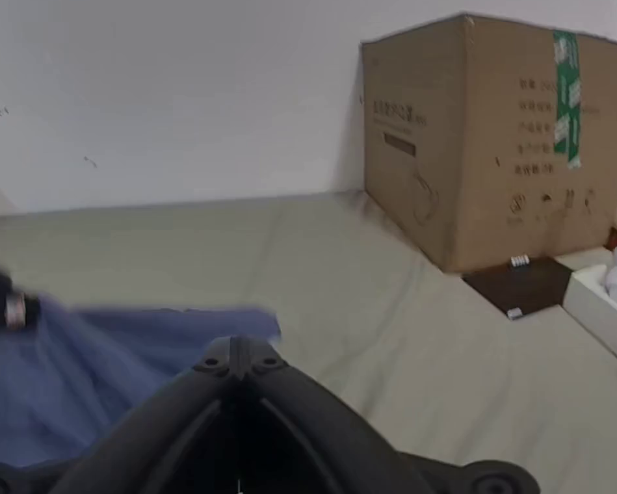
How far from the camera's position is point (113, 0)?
0.86 meters

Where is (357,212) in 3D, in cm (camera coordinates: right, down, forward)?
(14.0, -9.5, 105.3)

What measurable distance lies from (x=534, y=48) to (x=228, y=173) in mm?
944

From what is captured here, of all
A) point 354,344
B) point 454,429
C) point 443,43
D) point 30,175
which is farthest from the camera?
point 30,175

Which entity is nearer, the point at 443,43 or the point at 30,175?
the point at 443,43

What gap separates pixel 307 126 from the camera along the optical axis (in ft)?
3.77

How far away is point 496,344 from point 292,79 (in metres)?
0.94

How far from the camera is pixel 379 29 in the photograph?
1.06 meters

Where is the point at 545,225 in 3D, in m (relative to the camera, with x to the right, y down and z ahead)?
(0.527, -0.027, 0.722)

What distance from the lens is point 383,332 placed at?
562 millimetres

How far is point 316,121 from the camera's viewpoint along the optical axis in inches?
45.28

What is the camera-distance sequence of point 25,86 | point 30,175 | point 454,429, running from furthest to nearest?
point 30,175
point 25,86
point 454,429

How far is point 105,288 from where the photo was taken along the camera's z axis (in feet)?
2.13

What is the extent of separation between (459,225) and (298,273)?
1.073 ft

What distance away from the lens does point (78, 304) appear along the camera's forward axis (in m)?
0.59

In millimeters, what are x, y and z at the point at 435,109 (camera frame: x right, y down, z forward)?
(270, -269, 702)

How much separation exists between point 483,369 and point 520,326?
132mm

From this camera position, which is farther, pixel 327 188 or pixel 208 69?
pixel 327 188

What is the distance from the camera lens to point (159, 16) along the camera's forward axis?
3.010 ft

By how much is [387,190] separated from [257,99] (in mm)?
491

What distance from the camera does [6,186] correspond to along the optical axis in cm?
103.1

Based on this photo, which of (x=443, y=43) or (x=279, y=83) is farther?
(x=279, y=83)

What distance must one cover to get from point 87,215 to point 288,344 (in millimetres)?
886
